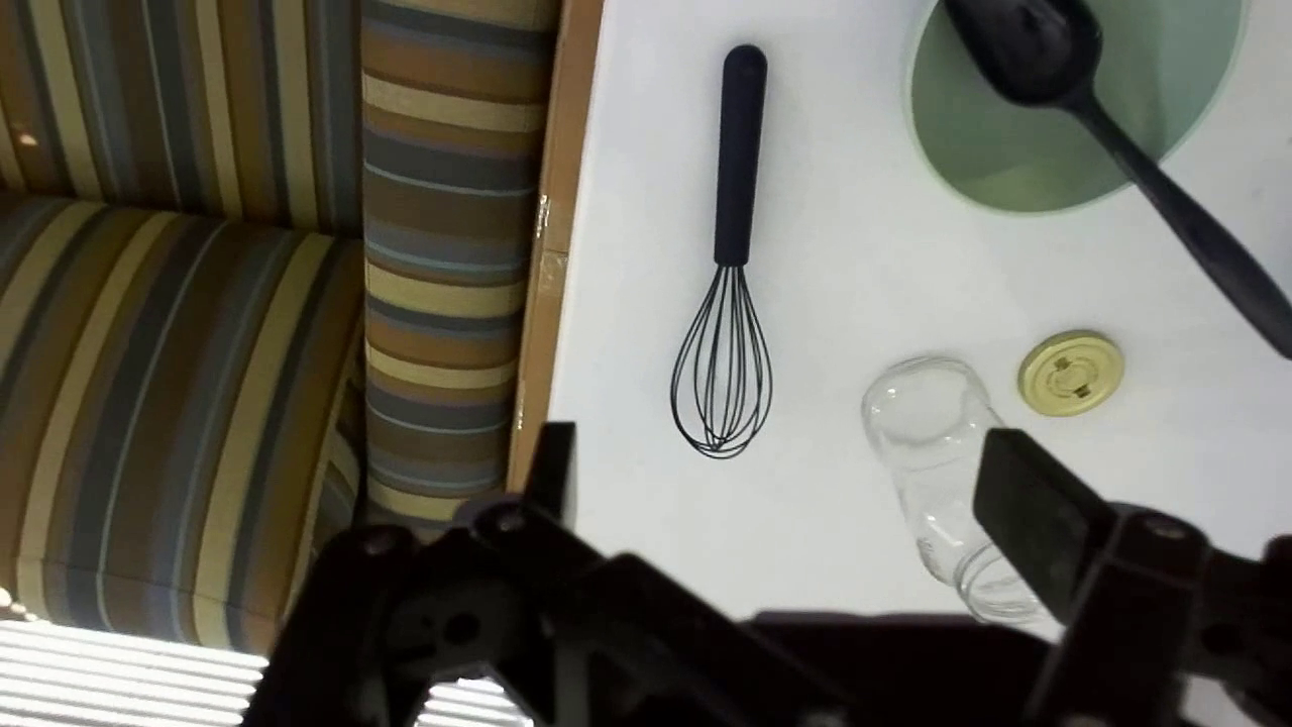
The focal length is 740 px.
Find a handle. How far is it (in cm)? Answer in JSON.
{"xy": [747, 62], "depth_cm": 40.1}
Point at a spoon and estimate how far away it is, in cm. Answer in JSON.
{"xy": [1034, 38], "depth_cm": 36.1}
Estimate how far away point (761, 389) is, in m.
0.530
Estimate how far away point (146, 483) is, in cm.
57.4
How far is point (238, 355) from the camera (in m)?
0.615
